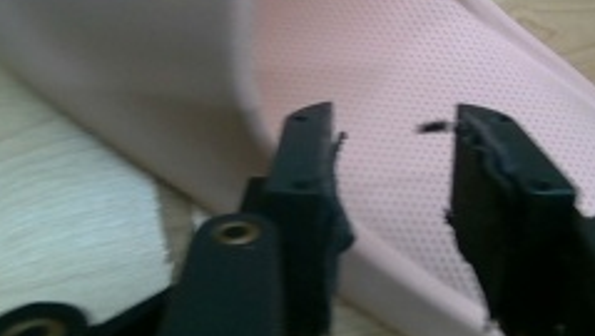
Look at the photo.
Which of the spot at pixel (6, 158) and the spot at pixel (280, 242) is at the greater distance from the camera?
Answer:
spot at pixel (6, 158)
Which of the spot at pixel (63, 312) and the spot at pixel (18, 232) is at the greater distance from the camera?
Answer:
spot at pixel (18, 232)
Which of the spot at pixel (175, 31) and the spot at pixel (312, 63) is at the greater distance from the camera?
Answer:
spot at pixel (312, 63)
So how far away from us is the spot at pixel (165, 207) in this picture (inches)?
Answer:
5.8
